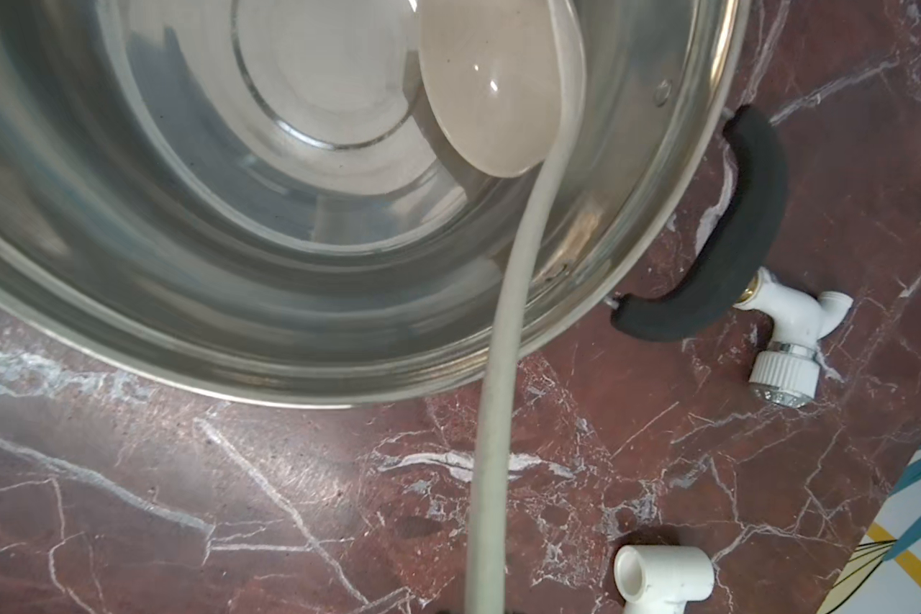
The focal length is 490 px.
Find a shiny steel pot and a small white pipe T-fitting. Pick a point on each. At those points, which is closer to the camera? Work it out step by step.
Shiny steel pot: pixel (137, 127), depth ≈ 21.3 cm
Small white pipe T-fitting: pixel (665, 576), depth ≈ 32.7 cm
Depths: 21.3 < 32.7
Answer: shiny steel pot
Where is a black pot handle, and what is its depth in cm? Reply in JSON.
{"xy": [665, 319], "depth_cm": 17.4}
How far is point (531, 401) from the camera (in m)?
0.30
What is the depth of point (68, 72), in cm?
18.6
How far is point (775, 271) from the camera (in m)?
0.34
